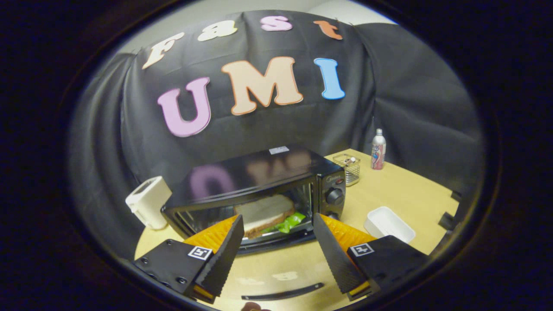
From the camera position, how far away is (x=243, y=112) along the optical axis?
24.12 inches

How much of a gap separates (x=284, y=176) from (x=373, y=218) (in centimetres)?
26.4

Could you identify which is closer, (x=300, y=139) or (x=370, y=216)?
(x=370, y=216)

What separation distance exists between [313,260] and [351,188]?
32.3 cm

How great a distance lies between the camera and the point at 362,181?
482 mm

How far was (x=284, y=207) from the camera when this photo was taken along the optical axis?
0.822ft

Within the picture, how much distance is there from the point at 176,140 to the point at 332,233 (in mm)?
769

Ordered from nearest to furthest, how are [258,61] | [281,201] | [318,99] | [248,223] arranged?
[248,223] < [281,201] < [258,61] < [318,99]

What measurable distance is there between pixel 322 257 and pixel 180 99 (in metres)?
0.868

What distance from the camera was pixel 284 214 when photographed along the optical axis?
0.769ft

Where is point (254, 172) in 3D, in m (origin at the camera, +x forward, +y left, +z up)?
(0.273, 0.049, -0.026)

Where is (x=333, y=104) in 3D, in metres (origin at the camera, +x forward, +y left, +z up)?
(0.706, -0.309, 0.369)

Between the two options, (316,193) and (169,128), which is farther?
(169,128)

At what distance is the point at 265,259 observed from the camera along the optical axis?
23.0 cm

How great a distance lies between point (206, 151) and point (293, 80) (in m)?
0.591

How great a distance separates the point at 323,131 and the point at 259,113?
1.224 feet

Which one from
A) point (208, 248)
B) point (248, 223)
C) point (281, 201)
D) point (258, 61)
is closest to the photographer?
point (208, 248)

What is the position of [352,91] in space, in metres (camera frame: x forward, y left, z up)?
(0.694, -0.457, 0.499)

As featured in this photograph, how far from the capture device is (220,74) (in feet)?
1.675

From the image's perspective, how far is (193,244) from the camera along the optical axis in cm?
7.0

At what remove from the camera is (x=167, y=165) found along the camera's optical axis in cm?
60.2

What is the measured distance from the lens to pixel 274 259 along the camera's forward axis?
229mm
